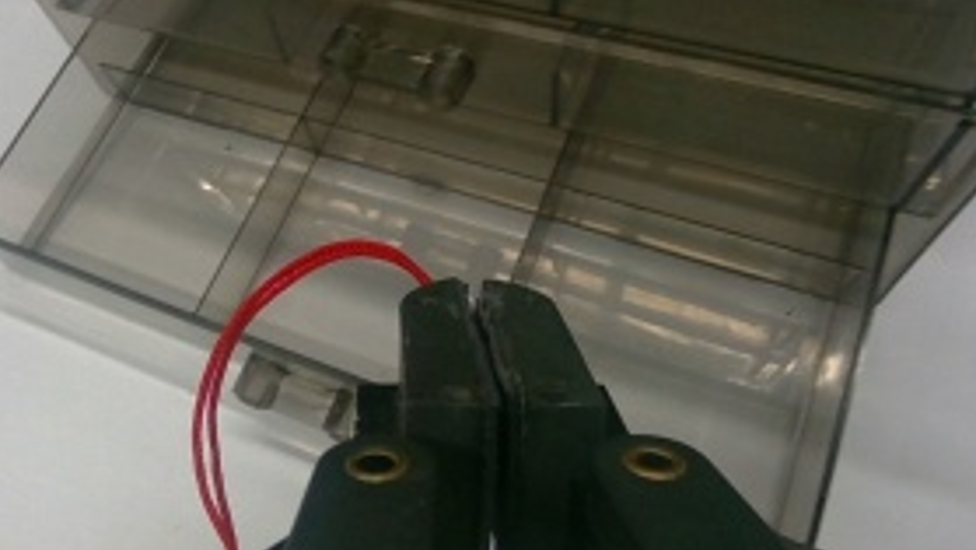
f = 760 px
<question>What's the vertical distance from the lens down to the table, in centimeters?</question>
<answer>18.2 cm</answer>
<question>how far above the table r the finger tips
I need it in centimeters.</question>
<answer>7.8 cm</answer>
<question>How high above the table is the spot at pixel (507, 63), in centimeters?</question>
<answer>5.6 cm</answer>
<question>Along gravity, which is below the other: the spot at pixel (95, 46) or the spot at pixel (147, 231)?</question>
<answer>the spot at pixel (147, 231)</answer>
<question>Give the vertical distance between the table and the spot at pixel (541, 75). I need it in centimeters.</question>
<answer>5.5 cm</answer>
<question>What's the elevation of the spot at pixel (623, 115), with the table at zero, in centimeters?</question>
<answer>4.9 cm</answer>
